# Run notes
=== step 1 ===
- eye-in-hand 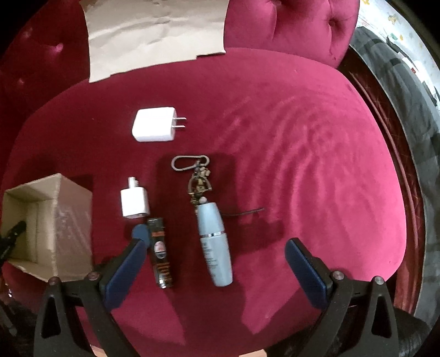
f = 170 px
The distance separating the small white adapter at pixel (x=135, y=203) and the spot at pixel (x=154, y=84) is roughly two hundred eleven millimetres.
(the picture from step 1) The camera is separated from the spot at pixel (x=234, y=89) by two hundred thirty-seven millimetres.
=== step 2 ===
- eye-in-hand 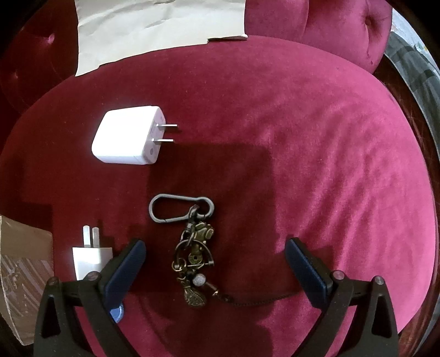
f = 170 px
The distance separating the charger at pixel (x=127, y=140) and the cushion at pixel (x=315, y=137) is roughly one hundred fifty-four millimetres.
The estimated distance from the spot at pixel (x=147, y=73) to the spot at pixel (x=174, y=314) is two hundred forty-five millimetres.
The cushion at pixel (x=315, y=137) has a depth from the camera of one hundred twenty-eight millimetres.
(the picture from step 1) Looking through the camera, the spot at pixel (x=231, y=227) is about one hundred eighty-seven millimetres away.
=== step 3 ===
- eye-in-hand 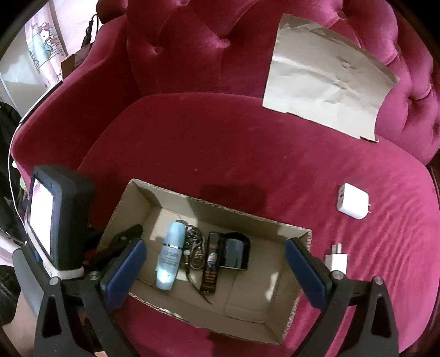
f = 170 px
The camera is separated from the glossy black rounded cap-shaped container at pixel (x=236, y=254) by one hundred seventy-four millimetres.
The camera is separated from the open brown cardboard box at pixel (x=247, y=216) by one hundred sixty millimetres.
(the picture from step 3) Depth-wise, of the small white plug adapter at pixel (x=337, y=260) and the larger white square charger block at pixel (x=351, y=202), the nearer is the small white plug adapter.
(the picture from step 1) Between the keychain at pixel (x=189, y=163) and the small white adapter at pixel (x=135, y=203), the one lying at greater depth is the keychain.
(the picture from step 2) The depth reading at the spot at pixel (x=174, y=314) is ninety-three millimetres.
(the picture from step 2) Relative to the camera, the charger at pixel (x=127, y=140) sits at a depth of one hundred millimetres.
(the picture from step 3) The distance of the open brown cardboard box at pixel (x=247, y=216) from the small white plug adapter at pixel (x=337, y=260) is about one hundred forty-two millimetres.
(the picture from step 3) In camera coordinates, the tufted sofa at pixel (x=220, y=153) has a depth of two hundred seventy-nine millimetres.
